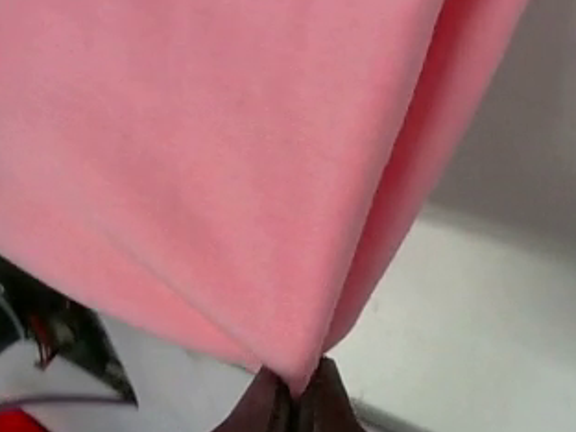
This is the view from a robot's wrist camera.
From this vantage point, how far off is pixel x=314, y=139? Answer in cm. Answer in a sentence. From the viewpoint of this photo, pixel x=314, y=139 is 15.1 centimetres away.
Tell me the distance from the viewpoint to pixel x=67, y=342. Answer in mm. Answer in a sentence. From where the picture was taken, pixel x=67, y=342 is about 542 millimetres away.
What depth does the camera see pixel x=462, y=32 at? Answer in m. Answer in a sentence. The distance from the camera to pixel x=462, y=32 is 0.143 metres.
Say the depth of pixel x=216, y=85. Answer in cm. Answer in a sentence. Relative to the camera, pixel x=216, y=85 sits at a depth of 17.5 centimetres.
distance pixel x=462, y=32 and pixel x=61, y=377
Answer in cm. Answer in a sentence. Going straight from pixel x=462, y=32 to pixel x=61, y=377 covers 54.5 centimetres.
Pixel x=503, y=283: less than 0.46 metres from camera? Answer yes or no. yes
